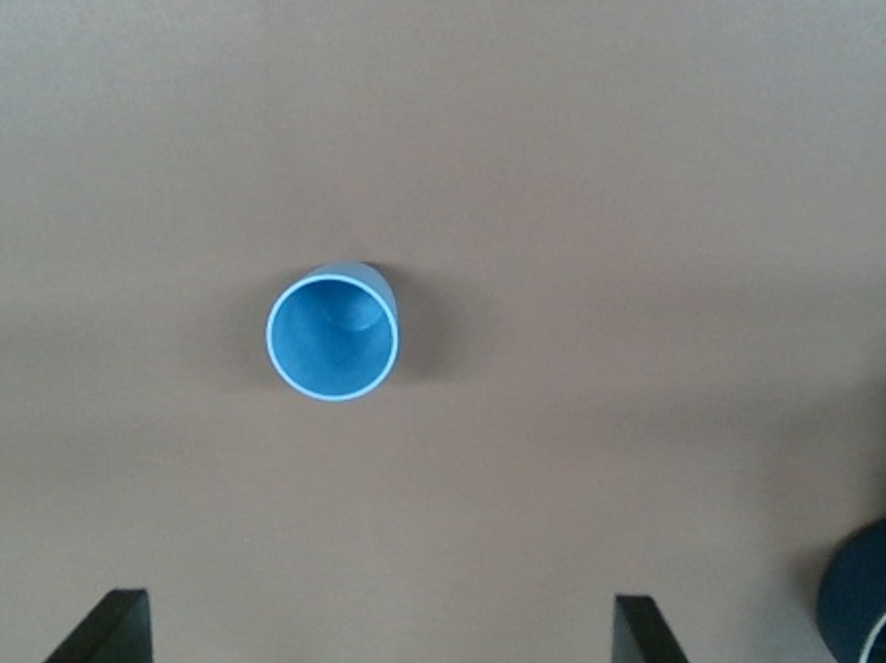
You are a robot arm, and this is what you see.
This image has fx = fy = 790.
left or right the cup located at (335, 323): left
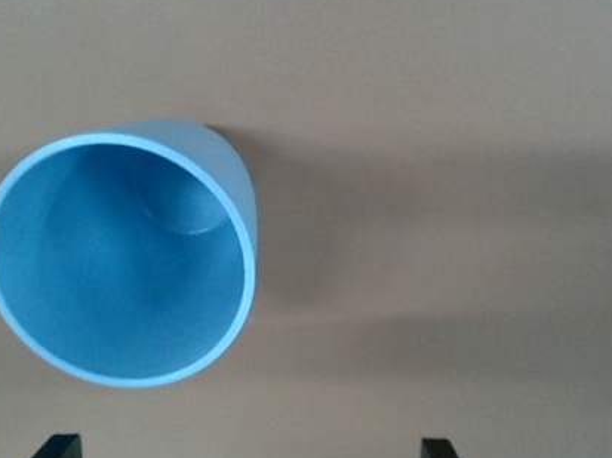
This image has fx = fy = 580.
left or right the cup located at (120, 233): left
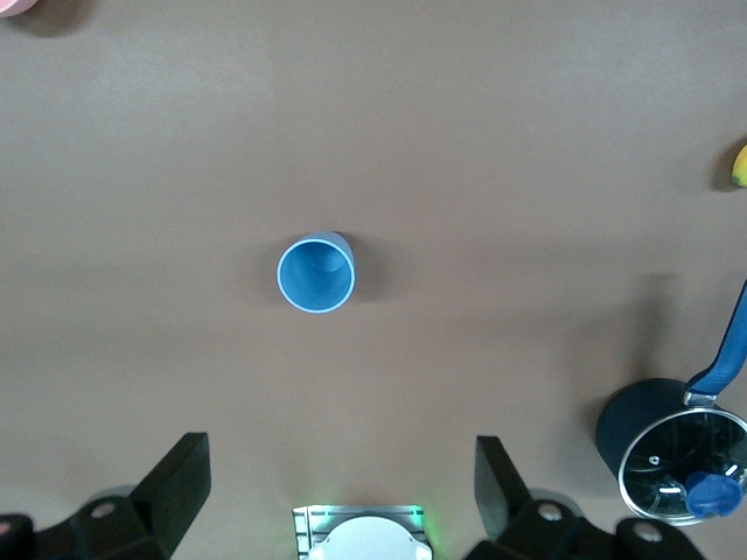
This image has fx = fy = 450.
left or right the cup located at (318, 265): left
